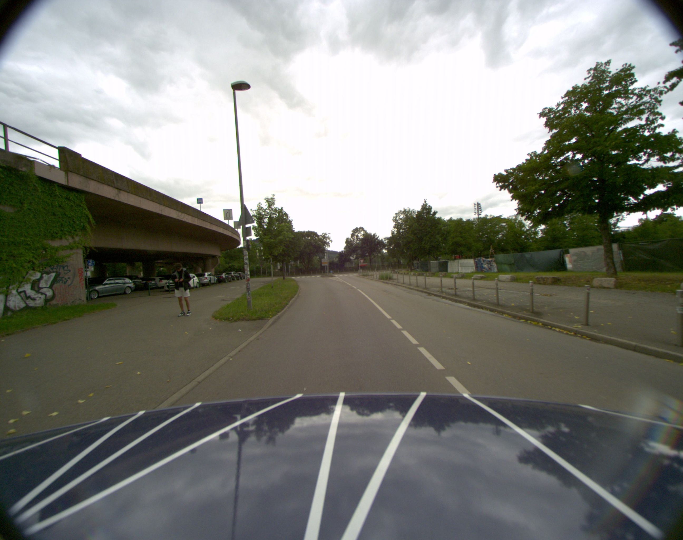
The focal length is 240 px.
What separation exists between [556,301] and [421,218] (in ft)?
86.4

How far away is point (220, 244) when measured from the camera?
151ft

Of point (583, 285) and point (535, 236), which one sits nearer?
point (583, 285)

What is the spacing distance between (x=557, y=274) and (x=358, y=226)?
63.3 m

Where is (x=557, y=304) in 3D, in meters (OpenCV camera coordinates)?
(7.53, 1.12, 8.42)

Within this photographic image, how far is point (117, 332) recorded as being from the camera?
22.3ft

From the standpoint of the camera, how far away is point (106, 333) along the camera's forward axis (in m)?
6.80

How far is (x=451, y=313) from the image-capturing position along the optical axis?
8274 mm

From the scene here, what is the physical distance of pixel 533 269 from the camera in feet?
67.0

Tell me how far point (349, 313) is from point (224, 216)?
32383 millimetres

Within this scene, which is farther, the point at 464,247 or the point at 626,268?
the point at 464,247

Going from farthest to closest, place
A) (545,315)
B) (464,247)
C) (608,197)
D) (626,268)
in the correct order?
(464,247)
(626,268)
(608,197)
(545,315)

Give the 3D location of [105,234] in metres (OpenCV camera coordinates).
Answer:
(-17.03, -2.73, 17.17)

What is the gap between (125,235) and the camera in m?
19.1

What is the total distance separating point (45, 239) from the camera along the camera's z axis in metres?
9.83

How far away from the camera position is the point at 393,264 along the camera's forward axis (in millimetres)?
79254

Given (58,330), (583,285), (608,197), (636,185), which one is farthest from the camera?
(583,285)

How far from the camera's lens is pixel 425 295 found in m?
13.5

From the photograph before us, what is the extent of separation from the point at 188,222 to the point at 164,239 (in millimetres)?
5608

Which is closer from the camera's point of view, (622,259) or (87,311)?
(87,311)

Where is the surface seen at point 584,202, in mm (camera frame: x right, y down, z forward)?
(10891, -3180, 10809)

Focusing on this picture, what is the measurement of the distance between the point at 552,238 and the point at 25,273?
3096 inches

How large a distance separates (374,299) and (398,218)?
106 feet
